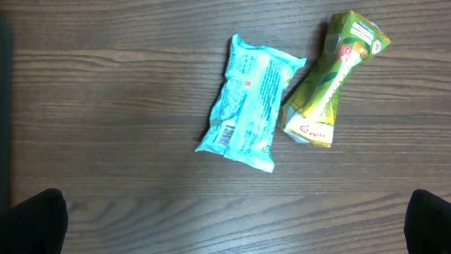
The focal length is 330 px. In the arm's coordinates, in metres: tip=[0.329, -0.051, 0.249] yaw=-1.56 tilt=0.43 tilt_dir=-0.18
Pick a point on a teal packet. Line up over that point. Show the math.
Teal packet: pixel (261, 70)
Where the gripper would land: (208, 118)
Offset right in the image ≈ 0.052 m
Offset up in the image ≈ 0.049 m
Image right, in the arm's axes = (cos(yaw), sin(yaw)) = (cos(-1.56), sin(-1.56)) = (0.011, -1.000)
Image up, in the arm's axes = (-sin(yaw), cos(yaw)) = (1.000, 0.011)
Move = offset right × image right + offset up × image up = 0.052 × (0.011, -1.000) + 0.049 × (1.000, 0.011) = (0.050, -0.051) m
New position = tip + move = (0.329, -0.051) + (0.050, -0.051) = (0.379, -0.102) m
Length of the move = √(0.050² + (-0.051)²) = 0.071 m
Lined up already (within 0.02 m)? 0.071 ≥ 0.02, so no
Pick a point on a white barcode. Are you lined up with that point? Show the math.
White barcode: pixel (227, 128)
Where the gripper would land: (208, 118)
Offset right in the image ≈ 0.019 m
Offset up in the image ≈ -0.009 m
Image right, in the arm's axes = (cos(yaw), sin(yaw)) = (cos(-1.56), sin(-1.56)) = (0.011, -1.000)
Image up, in the arm's axes = (-sin(yaw), cos(yaw)) = (1.000, 0.011)
Move = offset right × image right + offset up × image up = 0.019 × (0.011, -1.000) + (-0.009) × (1.000, 0.011) = (-0.009, -0.019) m
New position = tip + move = (0.329, -0.051) + (-0.009, -0.019) = (0.320, -0.070) m
Length of the move = √((-0.009)² + (-0.019)²) = 0.021 m
Lined up (within 0.02 m)? 0.021 ≥ 0.02, so no
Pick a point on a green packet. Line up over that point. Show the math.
Green packet: pixel (356, 41)
Where the gripper would land: (208, 118)
Offset right in the image ≈ 0.132 m
Offset up in the image ≈ 0.076 m
Image right, in the arm's axes = (cos(yaw), sin(yaw)) = (cos(-1.56), sin(-1.56)) = (0.011, -1.000)
Image up, in the arm's axes = (-sin(yaw), cos(yaw)) = (1.000, 0.011)
Move = offset right × image right + offset up × image up = 0.132 × (0.011, -1.000) + 0.076 × (1.000, 0.011) = (0.077, -0.131) m
New position = tip + move = (0.329, -0.051) + (0.077, -0.131) = (0.406, -0.182) m
Length of the move = √(0.077² + (-0.131)²) = 0.152 m
Lined up already (within 0.02 m)? 0.152 ≥ 0.02, so no
